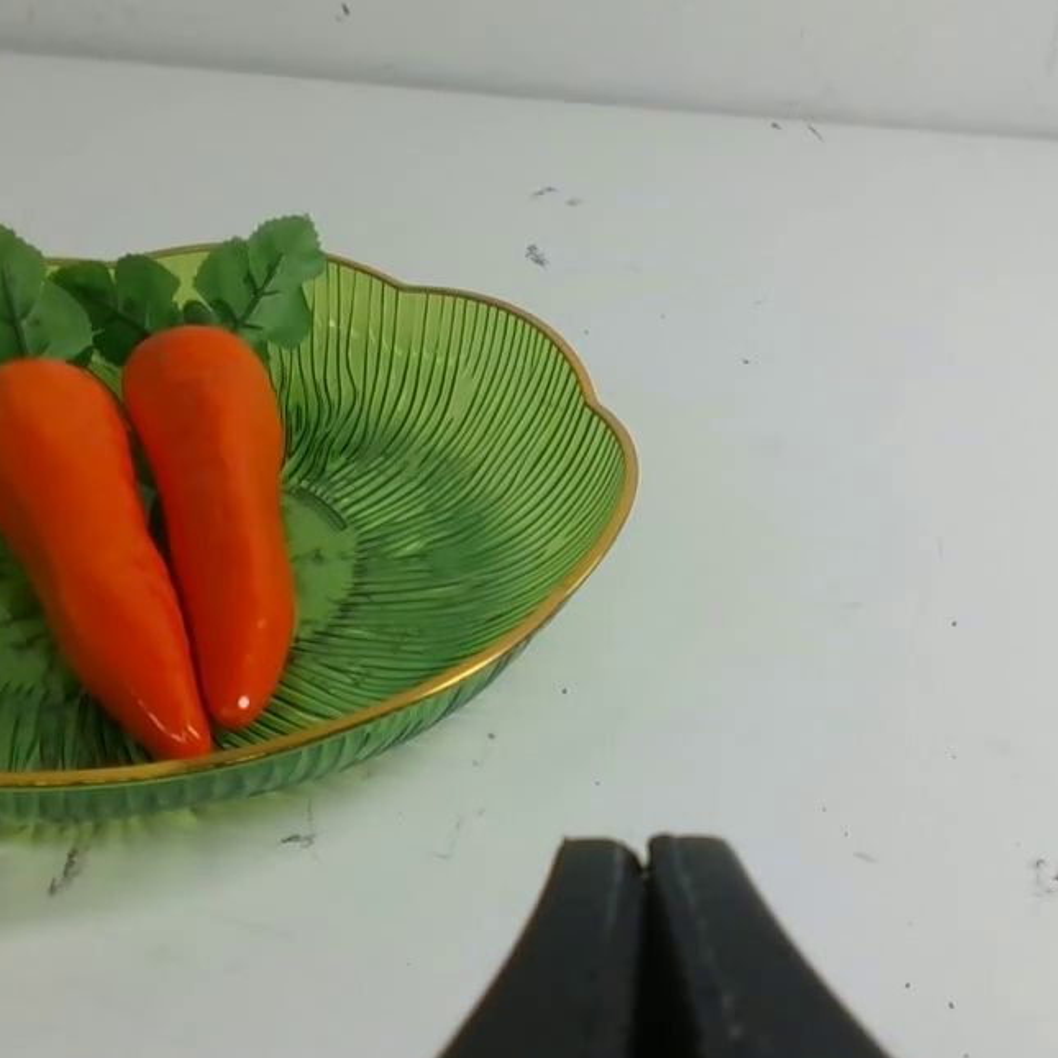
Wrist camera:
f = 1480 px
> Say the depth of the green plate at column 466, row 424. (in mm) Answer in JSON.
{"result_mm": 440}
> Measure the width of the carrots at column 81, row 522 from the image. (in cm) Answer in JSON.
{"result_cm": 3.2}
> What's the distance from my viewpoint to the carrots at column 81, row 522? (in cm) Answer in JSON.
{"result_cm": 35.7}
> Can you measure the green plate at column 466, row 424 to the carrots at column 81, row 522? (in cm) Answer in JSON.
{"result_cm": 12.3}
